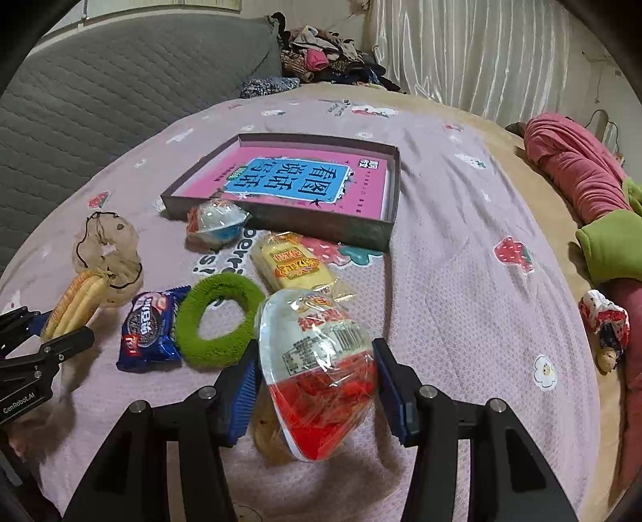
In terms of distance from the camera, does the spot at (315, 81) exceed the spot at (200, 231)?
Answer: Yep
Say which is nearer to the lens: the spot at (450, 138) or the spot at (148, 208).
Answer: The spot at (148, 208)
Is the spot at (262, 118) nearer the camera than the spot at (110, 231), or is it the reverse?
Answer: The spot at (110, 231)
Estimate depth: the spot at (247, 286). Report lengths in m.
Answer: Around 0.184 metres
